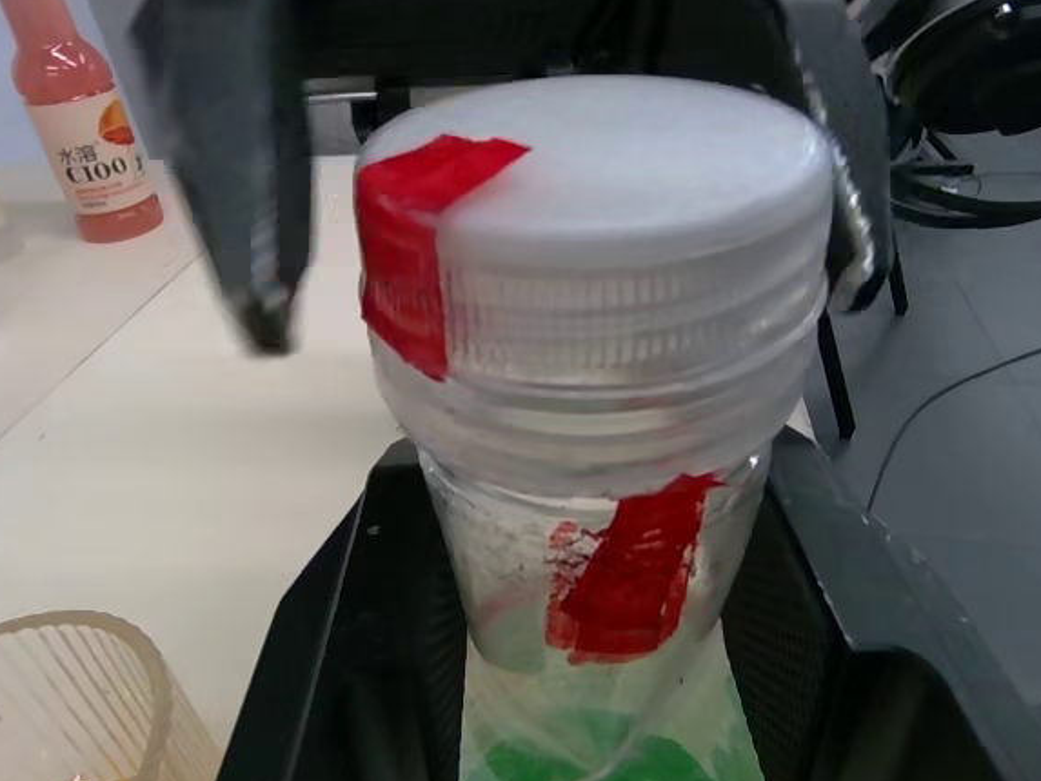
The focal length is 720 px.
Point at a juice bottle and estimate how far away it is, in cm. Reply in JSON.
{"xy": [62, 77], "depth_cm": 50.1}
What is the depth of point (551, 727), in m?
0.077
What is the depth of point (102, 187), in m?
0.530
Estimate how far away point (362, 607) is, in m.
0.059
